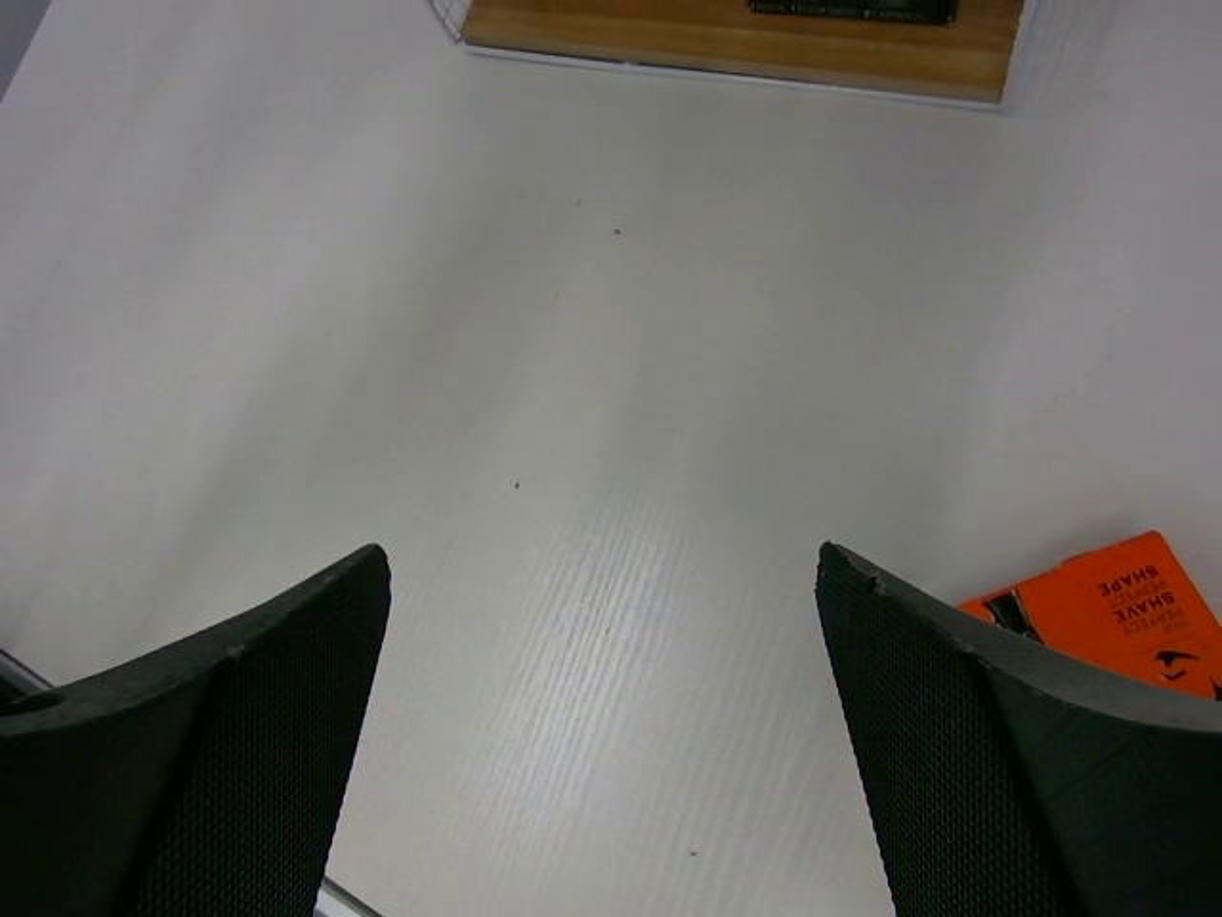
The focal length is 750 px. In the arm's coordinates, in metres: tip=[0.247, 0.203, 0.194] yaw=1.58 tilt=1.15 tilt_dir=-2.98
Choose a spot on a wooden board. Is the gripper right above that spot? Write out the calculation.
Wooden board: at (957, 62)
Where the gripper would land: (737, 613)
Offset right in the image ≈ 0.113 m
Offset up in the image ≈ 0.236 m
Image right, in the arm's axes = (cos(yaw), sin(yaw)) = (cos(1.58), sin(1.58)) = (-0.009, 1.000)
Image up, in the arm's axes = (-sin(yaw), cos(yaw)) = (-1.000, -0.009)
Move = offset right * image right + offset up * image up = 0.113 * (-0.009, 1.000) + 0.236 * (-1.000, -0.009) = (-0.237, 0.111) m
Target = tip + move = (0.247, 0.203) + (-0.237, 0.111) = (0.010, 0.314) m
Length of the move = sqrt((-0.237)^2 + 0.111^2) = 0.262 m
Lined up (within 0.02 m)? 0.262 >= 0.02, so no
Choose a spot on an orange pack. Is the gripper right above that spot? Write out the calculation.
Orange pack: at (1117, 606)
Where the gripper would land: (737, 613)
Offset right in the image ≈ 0.136 m
Offset up in the image ≈ -0.002 m
Image right, in the arm's axes = (cos(yaw), sin(yaw)) = (cos(1.58), sin(1.58)) = (-0.009, 1.000)
Image up, in the arm's axes = (-sin(yaw), cos(yaw)) = (-1.000, -0.009)
Move = offset right * image right + offset up * image up = 0.136 * (-0.009, 1.000) + (-0.002) * (-1.000, -0.009) = (0.001, 0.136) m
Target = tip + move = (0.247, 0.203) + (0.001, 0.136) = (0.248, 0.339) m
Length of the move = sqrt(0.001^2 + 0.136^2) = 0.136 m
Lined up (within 0.02 m)? 0.136 >= 0.02, so no
